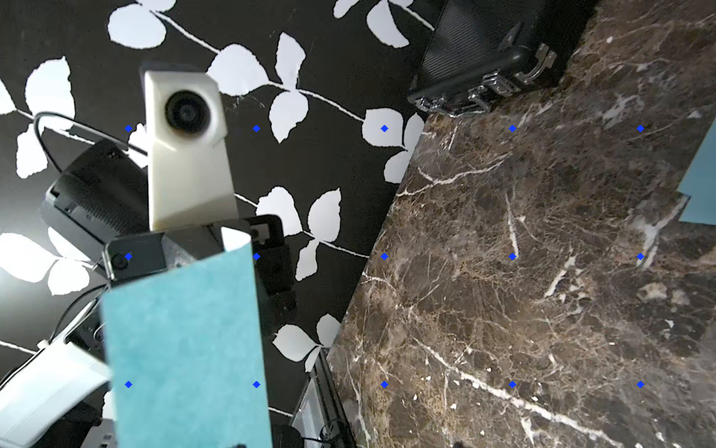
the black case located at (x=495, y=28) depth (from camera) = 0.444 m
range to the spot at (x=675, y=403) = 0.201 m
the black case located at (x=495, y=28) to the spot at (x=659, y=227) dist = 0.294 m
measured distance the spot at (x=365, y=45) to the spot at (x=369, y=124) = 0.131 m
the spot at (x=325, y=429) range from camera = 0.560 m
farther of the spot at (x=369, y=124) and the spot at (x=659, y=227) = the spot at (x=369, y=124)
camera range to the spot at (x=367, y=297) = 0.638 m
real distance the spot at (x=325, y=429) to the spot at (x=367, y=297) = 0.228 m
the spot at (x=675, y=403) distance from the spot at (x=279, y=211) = 0.614 m
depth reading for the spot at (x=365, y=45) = 0.696 m
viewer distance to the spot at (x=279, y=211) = 0.693 m
